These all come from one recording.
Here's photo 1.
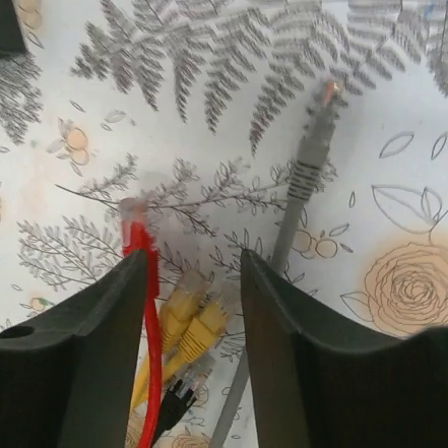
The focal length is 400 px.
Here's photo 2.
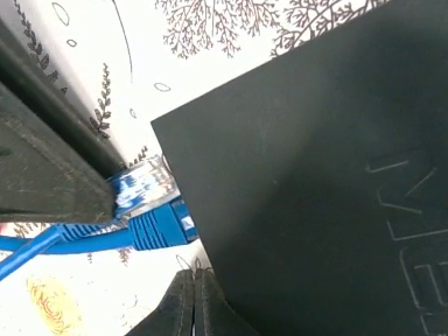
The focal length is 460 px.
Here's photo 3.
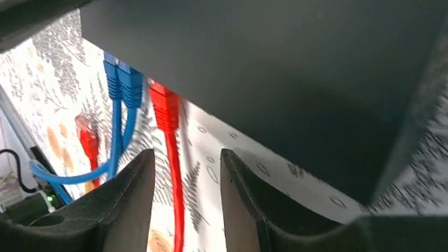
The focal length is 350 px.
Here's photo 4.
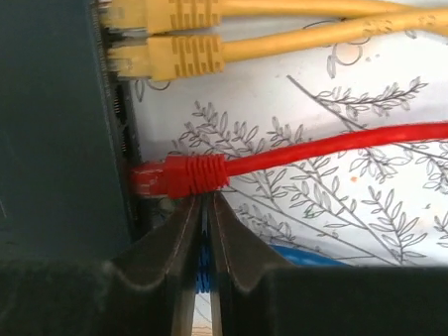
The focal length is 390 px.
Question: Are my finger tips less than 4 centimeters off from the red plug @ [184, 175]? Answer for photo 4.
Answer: yes

